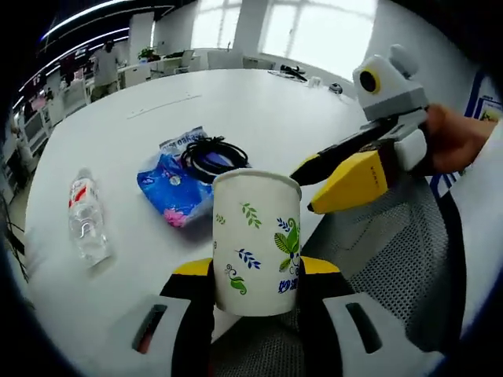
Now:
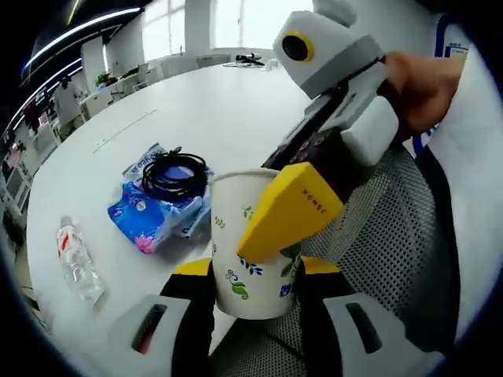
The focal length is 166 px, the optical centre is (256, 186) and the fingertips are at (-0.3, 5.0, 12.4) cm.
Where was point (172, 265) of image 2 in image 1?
[195, 246]
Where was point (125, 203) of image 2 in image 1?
[158, 173]
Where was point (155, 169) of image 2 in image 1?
[196, 149]
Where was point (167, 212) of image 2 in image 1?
[207, 193]
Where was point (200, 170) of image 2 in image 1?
[241, 163]
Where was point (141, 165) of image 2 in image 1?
[181, 142]
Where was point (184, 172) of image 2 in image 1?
[224, 160]
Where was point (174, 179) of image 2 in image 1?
[218, 164]
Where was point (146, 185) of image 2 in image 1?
[185, 163]
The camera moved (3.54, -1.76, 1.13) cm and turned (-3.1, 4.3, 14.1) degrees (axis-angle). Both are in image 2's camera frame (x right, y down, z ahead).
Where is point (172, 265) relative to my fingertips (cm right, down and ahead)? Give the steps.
In image 1: (195, 246)
Lens distortion: too large to triangulate
Depth by eye ≈ 17.2 cm
Right of the camera ≈ -10.6 cm
Down from the camera ≈ 9.8 cm
From the fingertips = (right, down, depth) - fingertips = (-10.6, 9.8, 17.2) - (-0.3, 5.0, 12.4) = (-10.3, 4.8, 4.8) cm
Between the fingers? no
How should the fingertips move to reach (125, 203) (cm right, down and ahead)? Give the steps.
In image 1: (158, 173)
Lens distortion: too large to triangulate
Depth by eye ≈ 19.8 cm
Right of the camera ≈ -20.5 cm
Down from the camera ≈ 2.5 cm
From the fingertips = (right, down, depth) - fingertips = (-20.5, 2.5, 19.8) - (-0.3, 5.0, 12.4) = (-20.2, -2.5, 7.4) cm
Between the fingers? no
